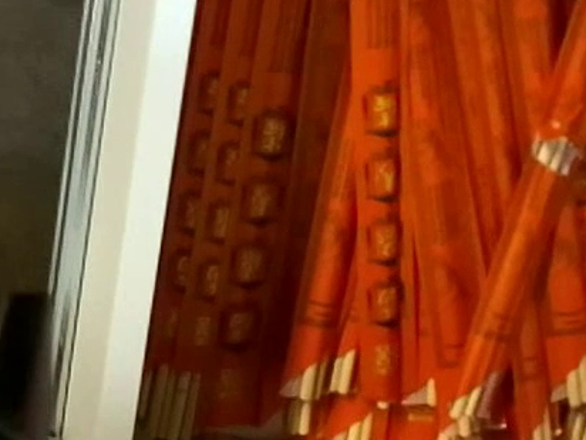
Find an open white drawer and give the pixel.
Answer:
(182, 94)

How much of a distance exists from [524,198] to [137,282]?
0.568 feet

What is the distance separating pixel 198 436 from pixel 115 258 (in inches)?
5.02

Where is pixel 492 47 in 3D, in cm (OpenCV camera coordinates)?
(7.7, -6.8, 43.1)

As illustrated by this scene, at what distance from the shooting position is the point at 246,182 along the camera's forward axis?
1.403 feet

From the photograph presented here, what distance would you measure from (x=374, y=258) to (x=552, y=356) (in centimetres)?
9.3

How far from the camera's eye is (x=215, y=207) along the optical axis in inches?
16.73

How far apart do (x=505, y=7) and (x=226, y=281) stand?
158 millimetres

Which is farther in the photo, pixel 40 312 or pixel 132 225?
pixel 132 225

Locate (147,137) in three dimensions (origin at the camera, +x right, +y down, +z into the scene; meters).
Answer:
(-0.048, -0.027, 0.342)

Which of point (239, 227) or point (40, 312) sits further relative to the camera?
point (239, 227)

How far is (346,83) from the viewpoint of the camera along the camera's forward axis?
427mm

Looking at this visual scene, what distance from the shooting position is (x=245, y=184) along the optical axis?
427 millimetres

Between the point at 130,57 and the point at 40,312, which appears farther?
the point at 130,57

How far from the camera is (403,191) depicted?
0.44m

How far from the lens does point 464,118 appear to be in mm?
439

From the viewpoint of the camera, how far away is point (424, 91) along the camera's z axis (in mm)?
431

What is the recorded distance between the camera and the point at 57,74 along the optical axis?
1104mm
